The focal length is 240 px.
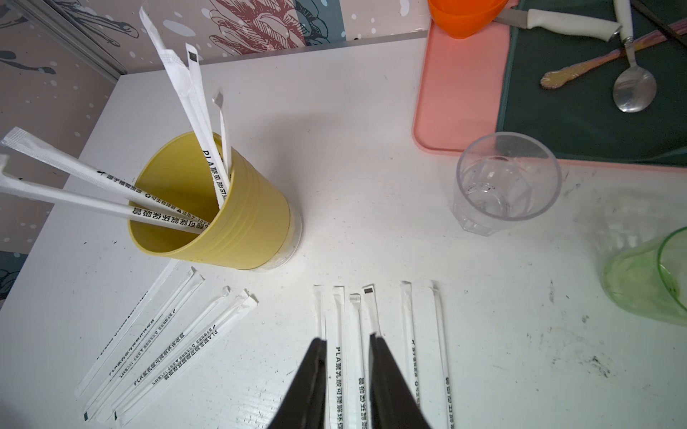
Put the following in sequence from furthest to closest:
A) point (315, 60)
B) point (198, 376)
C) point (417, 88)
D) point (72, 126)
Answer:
point (72, 126), point (315, 60), point (417, 88), point (198, 376)

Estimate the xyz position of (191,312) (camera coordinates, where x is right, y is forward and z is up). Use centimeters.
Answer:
(-22.3, 35.1, -13.8)

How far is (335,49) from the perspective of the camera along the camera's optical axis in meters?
0.45

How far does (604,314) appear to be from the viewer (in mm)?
240

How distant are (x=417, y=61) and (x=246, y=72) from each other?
33.6cm

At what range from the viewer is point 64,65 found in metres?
0.56

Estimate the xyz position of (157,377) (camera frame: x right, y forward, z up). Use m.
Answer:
(-0.260, 0.334, -0.214)

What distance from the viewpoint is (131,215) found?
0.714 feet

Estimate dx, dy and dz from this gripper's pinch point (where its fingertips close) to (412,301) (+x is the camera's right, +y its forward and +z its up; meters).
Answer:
(0.080, 0.191, -0.048)

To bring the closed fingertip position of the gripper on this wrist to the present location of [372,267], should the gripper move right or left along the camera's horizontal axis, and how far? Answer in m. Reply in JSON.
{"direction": "right", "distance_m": 0.035}

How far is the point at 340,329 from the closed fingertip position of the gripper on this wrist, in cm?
21.7

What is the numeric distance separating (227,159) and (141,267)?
336 millimetres

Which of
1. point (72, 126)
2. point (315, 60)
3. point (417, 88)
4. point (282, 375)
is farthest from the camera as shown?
point (72, 126)

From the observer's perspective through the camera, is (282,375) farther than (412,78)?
No

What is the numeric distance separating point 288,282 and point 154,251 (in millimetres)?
162

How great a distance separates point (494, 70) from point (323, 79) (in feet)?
0.89

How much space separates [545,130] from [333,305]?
0.34 metres

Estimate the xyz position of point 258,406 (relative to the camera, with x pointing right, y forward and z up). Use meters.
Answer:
(-0.104, 0.291, -0.220)

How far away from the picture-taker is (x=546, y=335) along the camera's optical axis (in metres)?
0.25

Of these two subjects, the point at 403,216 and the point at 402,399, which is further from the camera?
the point at 403,216

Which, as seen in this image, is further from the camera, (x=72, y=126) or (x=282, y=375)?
(x=72, y=126)

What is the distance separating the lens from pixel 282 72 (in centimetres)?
46.7

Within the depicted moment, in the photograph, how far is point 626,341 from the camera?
231 mm

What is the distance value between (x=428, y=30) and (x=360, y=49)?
0.380 ft

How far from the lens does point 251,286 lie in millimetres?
342

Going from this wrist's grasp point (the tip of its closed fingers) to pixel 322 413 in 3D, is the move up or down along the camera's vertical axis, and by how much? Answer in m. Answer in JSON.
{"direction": "down", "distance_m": 0.040}

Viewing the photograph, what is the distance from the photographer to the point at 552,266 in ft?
0.86
